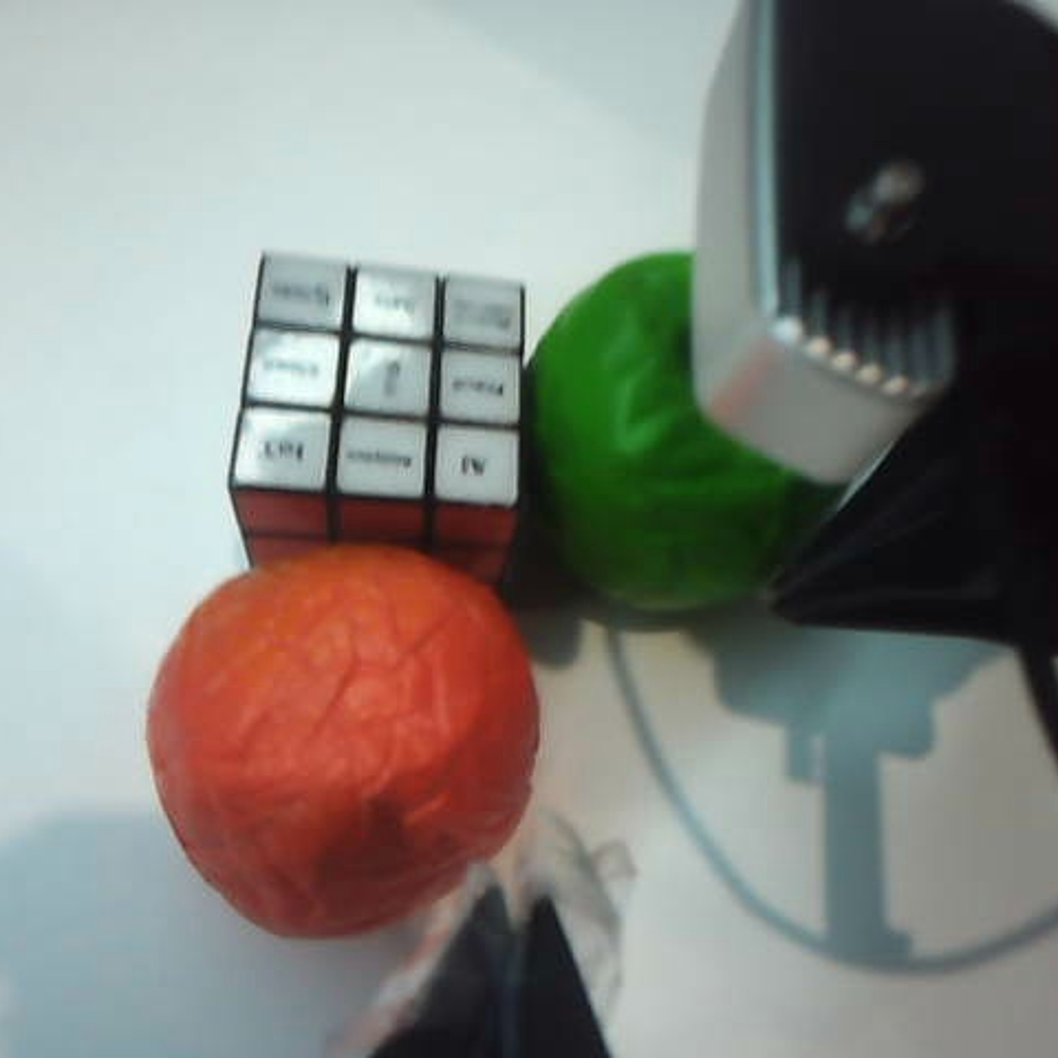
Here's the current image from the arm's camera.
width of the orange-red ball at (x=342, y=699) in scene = 6.8 cm.
